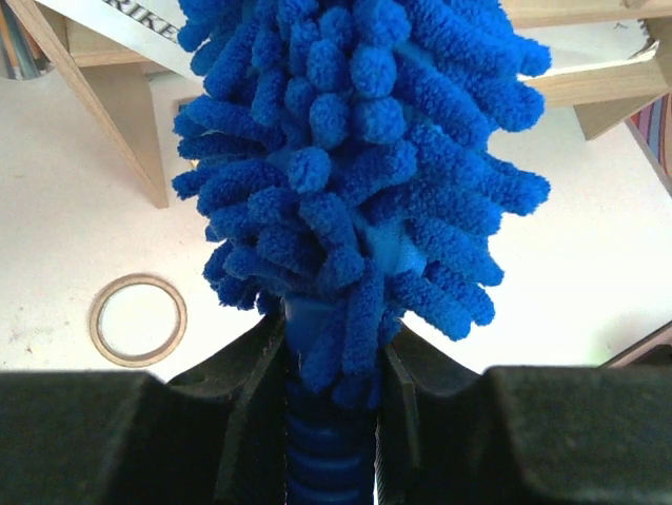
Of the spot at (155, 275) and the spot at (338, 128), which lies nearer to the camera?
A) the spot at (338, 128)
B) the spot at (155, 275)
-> A
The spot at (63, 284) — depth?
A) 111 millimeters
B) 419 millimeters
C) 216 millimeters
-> B
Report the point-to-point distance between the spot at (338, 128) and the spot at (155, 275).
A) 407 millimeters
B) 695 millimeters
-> A
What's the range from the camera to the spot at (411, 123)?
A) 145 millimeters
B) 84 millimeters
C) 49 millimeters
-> B
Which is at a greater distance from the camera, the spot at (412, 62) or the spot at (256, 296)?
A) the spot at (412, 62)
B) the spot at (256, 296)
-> B
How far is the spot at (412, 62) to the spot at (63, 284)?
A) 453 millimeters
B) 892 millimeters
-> A
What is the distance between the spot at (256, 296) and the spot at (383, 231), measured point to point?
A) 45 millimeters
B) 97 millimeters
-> A
